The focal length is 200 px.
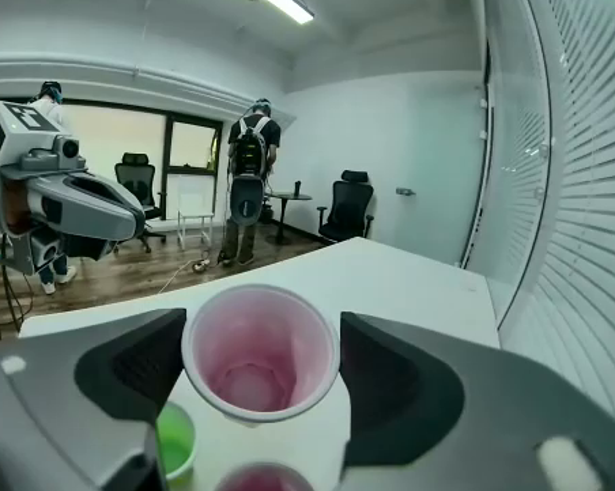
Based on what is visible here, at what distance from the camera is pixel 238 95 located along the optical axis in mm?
2288

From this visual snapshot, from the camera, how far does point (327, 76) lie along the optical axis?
260.4 centimetres

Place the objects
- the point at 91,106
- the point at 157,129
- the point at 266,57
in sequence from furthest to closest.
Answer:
the point at 266,57
the point at 157,129
the point at 91,106

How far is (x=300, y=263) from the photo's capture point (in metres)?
0.681

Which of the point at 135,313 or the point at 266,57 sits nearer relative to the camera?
the point at 135,313

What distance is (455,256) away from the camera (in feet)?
7.017

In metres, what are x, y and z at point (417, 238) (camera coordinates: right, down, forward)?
(1.289, -0.056, 2.380)

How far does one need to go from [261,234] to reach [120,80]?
9.532 ft

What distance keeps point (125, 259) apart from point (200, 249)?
884 mm

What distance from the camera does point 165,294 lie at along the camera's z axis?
1.258ft

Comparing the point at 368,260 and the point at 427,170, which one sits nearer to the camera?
the point at 368,260

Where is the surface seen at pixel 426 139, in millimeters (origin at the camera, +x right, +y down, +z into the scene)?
(1391, -1135, 2064)

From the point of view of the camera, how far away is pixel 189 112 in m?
2.325

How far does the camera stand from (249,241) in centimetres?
221.9

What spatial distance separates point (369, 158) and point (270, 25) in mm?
2500

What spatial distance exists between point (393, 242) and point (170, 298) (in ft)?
8.465

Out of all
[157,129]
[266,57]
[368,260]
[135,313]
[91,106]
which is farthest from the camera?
[266,57]

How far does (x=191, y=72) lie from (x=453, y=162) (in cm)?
342.0

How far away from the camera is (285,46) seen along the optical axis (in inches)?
101.82

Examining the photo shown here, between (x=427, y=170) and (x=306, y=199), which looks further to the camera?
(x=306, y=199)

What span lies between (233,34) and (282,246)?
131.97 inches

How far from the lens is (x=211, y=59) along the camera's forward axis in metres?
1.990

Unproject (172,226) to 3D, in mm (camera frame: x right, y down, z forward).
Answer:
(-2057, -251, 2718)
